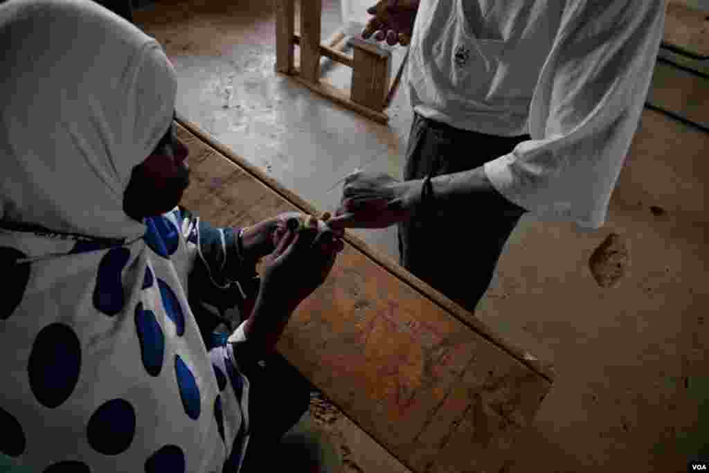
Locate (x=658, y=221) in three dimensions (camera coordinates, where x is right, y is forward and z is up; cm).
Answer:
(193, 297, 9)

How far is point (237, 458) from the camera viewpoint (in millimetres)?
1135

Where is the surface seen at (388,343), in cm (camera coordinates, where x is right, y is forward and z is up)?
(9, 126, -29)

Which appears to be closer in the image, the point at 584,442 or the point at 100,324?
the point at 100,324

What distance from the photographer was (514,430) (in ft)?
3.76

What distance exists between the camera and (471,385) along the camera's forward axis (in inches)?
47.4

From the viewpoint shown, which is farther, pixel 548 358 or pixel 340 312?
pixel 548 358

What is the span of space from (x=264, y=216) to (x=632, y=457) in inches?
73.3

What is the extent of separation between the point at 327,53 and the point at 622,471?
3.11 metres

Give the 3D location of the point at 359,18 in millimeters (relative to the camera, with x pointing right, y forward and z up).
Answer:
(38, 3432, 1593)

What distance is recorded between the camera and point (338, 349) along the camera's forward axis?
1251 millimetres

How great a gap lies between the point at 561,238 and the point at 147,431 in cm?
257

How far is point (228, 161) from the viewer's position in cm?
167

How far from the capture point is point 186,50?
12.7ft

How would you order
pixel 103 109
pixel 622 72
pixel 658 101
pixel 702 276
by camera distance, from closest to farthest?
pixel 103 109
pixel 622 72
pixel 702 276
pixel 658 101

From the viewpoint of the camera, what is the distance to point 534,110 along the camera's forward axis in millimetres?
1120

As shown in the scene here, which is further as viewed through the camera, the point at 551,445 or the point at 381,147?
the point at 381,147

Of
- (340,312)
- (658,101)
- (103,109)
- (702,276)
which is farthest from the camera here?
(658,101)

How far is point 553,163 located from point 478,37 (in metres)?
0.41

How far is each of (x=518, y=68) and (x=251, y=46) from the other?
3.35 metres

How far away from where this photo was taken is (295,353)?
125cm

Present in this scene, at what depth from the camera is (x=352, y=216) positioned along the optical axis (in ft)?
4.45

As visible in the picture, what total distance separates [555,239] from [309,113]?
1.92 metres
